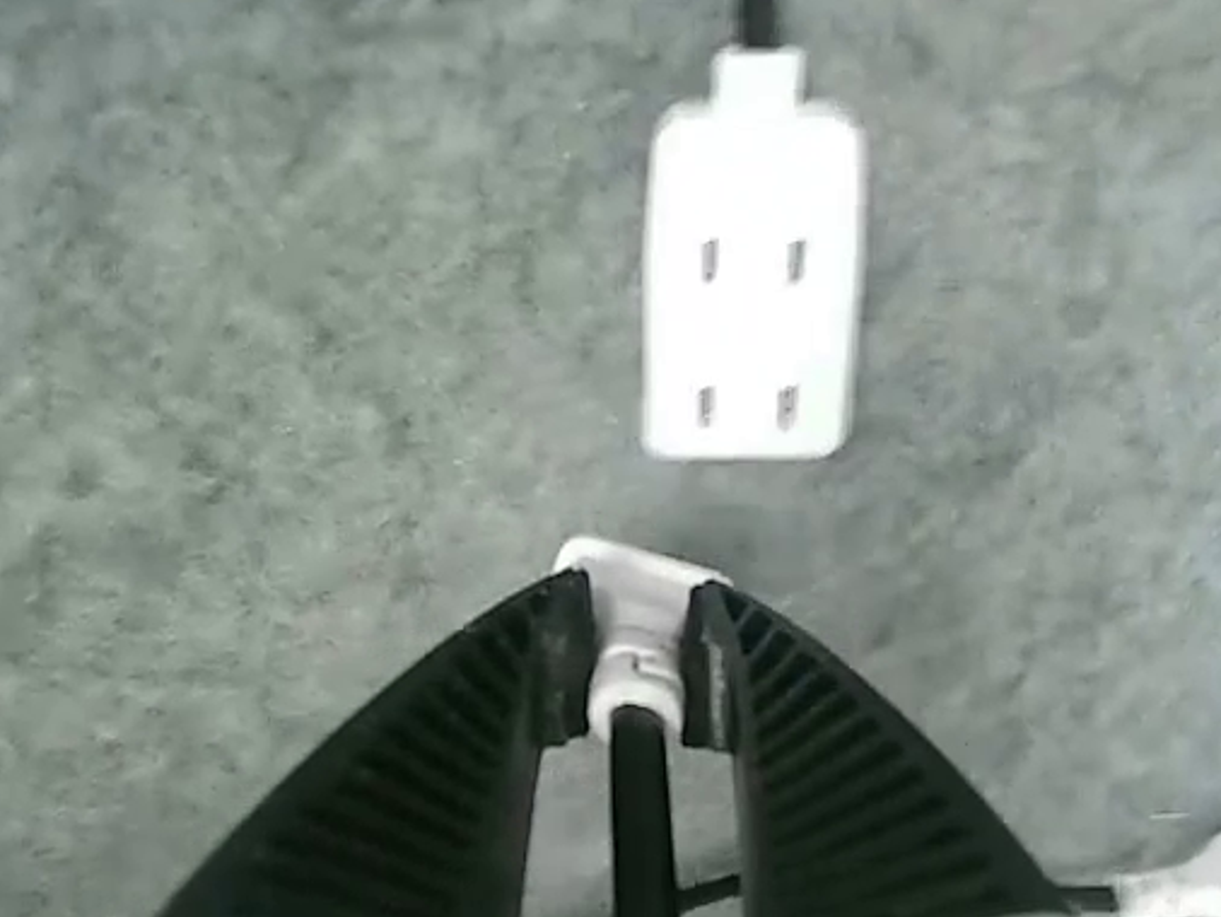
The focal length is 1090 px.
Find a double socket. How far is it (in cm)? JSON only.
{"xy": [749, 293], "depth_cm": 15.1}
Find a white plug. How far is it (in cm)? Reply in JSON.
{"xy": [628, 590], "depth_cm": 14.1}
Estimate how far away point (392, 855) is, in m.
0.086
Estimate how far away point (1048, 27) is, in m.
0.156
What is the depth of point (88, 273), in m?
0.159
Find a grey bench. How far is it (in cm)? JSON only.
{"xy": [215, 220], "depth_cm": 15.8}
